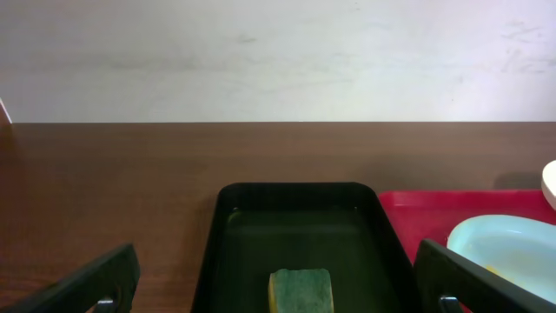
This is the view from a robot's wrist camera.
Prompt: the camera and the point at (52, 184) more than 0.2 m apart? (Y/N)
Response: Y

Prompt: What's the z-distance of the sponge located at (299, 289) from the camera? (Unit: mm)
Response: 239

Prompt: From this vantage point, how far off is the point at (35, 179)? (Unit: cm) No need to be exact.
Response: 43

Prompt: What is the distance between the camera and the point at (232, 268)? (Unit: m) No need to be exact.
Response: 0.29

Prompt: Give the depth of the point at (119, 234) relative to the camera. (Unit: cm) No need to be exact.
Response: 33

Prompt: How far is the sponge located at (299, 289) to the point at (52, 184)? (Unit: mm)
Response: 408

